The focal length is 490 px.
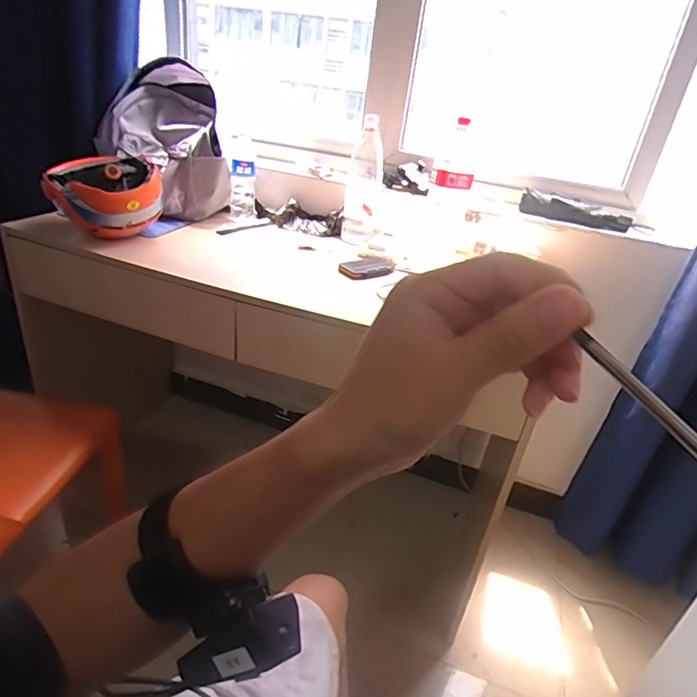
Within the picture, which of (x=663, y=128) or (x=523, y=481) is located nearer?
(x=663, y=128)

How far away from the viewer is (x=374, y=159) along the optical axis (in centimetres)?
125.0

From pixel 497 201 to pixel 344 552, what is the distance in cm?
98.9

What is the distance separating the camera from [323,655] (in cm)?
65.0

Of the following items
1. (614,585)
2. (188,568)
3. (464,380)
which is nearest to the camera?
(464,380)

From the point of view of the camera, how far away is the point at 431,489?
5.176ft

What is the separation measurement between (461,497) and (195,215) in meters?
1.157

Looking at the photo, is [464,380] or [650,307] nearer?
[464,380]

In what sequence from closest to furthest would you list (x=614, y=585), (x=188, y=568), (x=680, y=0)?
(x=188, y=568) < (x=680, y=0) < (x=614, y=585)

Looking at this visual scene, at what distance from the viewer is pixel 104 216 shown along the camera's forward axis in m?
1.029

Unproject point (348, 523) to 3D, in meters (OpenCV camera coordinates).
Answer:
(0.001, 0.500, 1.403)

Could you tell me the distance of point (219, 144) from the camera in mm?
1267

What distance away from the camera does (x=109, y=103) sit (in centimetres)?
135.6

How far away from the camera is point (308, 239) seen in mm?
1301

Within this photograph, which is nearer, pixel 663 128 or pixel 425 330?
pixel 425 330

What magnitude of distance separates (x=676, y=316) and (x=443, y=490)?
83.3 cm

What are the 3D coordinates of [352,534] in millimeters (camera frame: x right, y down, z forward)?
(10, 516, 1363)

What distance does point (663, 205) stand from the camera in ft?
4.056

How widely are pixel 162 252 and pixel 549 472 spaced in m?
1.194

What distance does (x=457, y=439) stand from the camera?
153.3cm

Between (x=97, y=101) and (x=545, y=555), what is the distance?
1.745 meters

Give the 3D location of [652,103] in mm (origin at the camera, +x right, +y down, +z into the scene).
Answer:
(717, -578, 1162)

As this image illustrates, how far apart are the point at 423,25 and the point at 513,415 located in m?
1.046
